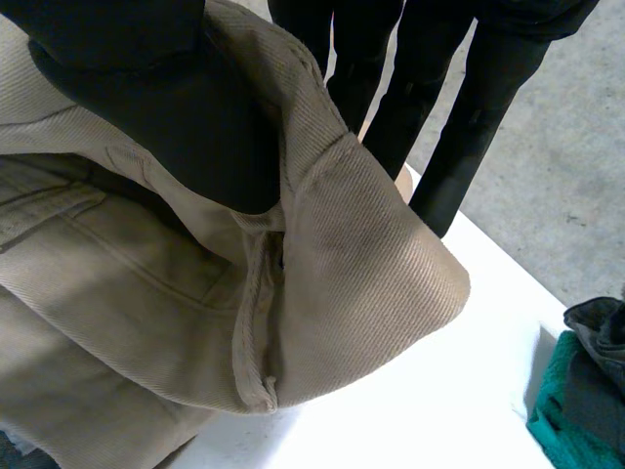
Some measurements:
depth at the surface at (399, 444) ... 22.1 cm
distance camera to the surface at (447, 244) ... 49.8 cm
d(the surface at (262, 425), the surface at (370, 418)) ... 7.3 cm
the surface at (418, 150) z-depth ... 67.3 cm
depth order the surface at (370, 418) vs the surface at (574, 311) - farther ... The surface at (574, 311)
farther from lens, the surface at (262, 425) or the surface at (525, 314) ... The surface at (525, 314)
